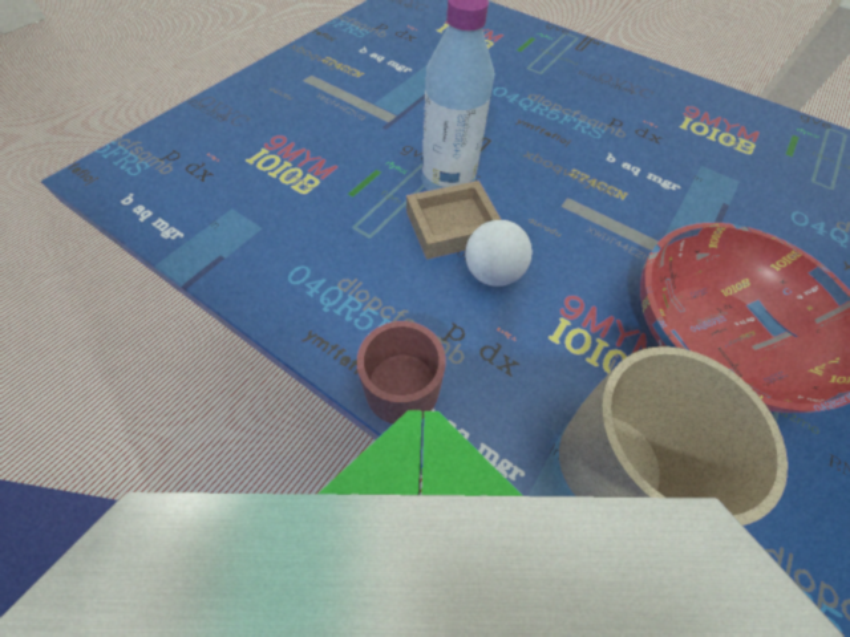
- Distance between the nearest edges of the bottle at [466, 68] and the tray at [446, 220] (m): 0.005
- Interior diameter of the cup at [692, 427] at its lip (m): 0.083
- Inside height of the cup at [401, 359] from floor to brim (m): 0.046
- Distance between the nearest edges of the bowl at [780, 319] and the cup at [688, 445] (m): 0.033
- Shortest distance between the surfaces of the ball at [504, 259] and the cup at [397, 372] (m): 0.083
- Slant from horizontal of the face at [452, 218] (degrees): 0
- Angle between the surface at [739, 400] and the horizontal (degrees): 89
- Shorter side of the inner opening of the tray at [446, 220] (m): 0.048
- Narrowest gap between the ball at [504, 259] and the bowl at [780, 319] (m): 0.089
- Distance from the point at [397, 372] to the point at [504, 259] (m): 0.124
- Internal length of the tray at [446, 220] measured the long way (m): 0.061
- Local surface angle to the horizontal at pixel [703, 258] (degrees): 44
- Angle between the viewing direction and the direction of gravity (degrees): 30
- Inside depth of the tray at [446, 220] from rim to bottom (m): 0.014
